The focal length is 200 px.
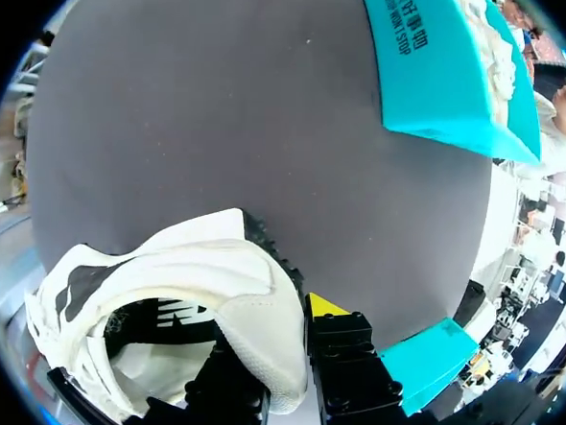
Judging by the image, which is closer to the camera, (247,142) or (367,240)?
(247,142)

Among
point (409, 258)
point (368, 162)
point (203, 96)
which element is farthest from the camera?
point (409, 258)

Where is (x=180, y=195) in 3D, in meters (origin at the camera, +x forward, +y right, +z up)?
(0.195, -0.109, 0.019)

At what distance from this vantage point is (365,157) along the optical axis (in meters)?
0.212

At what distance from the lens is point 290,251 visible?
229 mm

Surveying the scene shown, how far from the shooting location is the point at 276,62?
0.171m

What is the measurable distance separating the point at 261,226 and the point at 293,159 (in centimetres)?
7.8

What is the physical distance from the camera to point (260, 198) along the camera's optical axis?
0.208 m

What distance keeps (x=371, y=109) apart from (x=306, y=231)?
16.3 cm

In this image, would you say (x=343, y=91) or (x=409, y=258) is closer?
(x=343, y=91)

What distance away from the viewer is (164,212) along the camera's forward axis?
19.7 centimetres

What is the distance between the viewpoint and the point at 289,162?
20.3 centimetres

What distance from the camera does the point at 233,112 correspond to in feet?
0.596

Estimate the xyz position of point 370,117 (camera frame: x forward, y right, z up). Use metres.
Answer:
(0.199, 0.099, 0.111)

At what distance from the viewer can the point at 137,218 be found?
0.193 meters

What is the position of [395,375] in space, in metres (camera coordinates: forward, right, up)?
(0.243, 0.209, -0.309)

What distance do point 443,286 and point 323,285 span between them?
0.290 m

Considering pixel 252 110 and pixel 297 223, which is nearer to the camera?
pixel 252 110

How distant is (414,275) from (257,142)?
311mm

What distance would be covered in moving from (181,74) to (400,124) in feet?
0.793

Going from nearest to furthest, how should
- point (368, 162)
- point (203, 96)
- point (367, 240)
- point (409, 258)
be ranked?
point (203, 96) → point (368, 162) → point (367, 240) → point (409, 258)

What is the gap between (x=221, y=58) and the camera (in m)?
0.161

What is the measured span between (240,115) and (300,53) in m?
0.099
